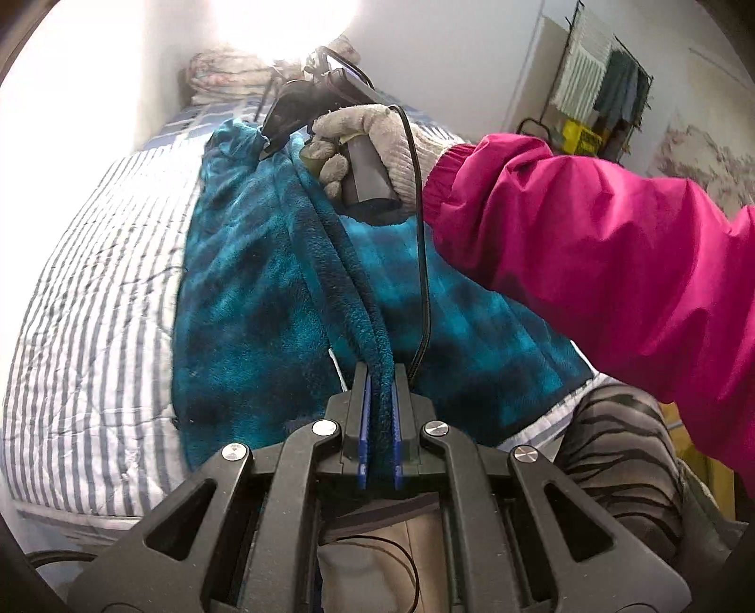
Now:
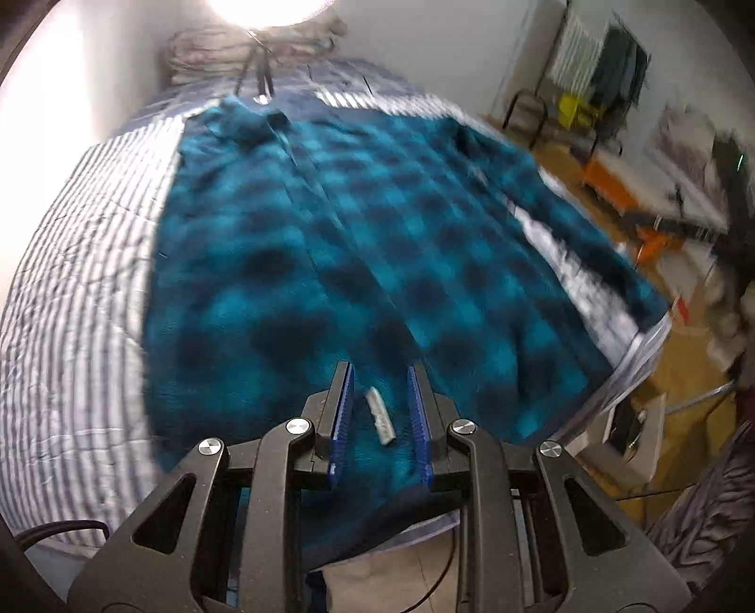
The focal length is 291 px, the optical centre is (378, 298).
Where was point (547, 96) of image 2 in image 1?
[551, 124]
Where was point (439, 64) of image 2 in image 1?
[447, 93]
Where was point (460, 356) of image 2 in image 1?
[448, 360]
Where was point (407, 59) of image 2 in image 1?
[417, 88]
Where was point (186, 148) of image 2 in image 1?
[212, 170]
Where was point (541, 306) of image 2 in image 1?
[524, 320]
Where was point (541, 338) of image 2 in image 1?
[523, 347]
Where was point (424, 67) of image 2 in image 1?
[433, 96]
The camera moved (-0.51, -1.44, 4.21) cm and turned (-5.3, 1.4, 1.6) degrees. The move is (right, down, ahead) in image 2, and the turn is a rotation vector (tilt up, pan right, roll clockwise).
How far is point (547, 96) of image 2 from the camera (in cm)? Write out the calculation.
Match in image 1: (551, 124)
Lens distortion: too large to triangulate
Depth ≈ 160.5 cm
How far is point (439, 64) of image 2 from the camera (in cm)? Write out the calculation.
Match in image 1: (447, 93)
Lens distortion: too large to triangulate
Depth ≈ 150.6 cm
